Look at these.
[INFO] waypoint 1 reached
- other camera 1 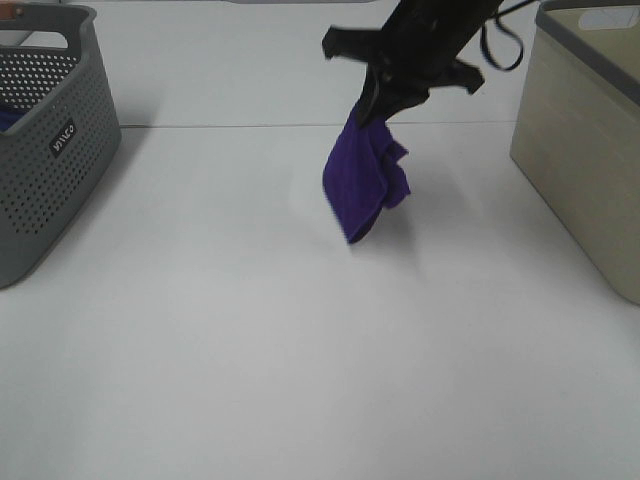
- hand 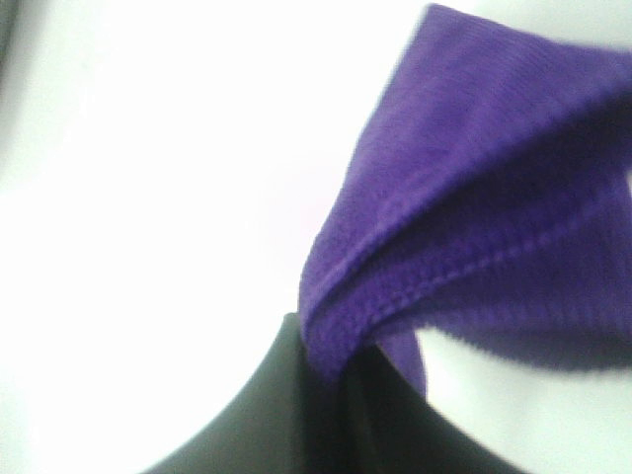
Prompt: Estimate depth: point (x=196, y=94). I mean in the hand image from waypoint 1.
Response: approx. 30.5 centimetres

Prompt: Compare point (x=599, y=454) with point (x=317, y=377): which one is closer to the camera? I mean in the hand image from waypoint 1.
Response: point (x=317, y=377)

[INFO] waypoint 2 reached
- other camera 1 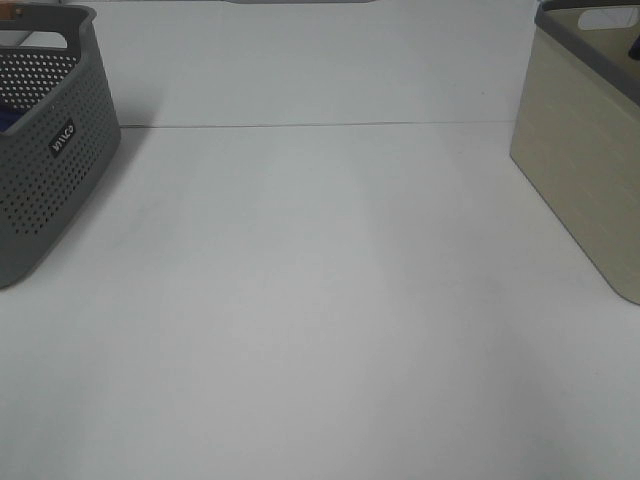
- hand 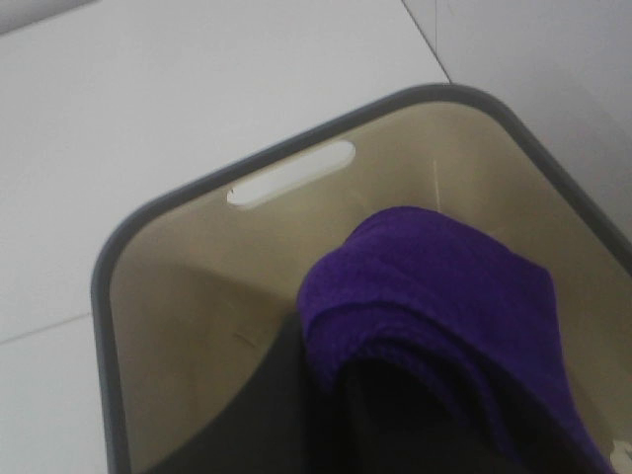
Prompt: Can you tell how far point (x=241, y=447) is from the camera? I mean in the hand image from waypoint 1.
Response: approx. 6.6 centimetres

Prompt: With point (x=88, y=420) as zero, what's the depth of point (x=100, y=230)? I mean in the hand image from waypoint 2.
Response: approx. 10.1 centimetres

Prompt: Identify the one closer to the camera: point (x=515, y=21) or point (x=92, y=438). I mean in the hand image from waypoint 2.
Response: point (x=92, y=438)

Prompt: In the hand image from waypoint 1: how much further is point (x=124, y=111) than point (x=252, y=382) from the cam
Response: approx. 23.9 centimetres

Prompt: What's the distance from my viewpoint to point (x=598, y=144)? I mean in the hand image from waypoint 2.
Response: approx. 47.7 centimetres

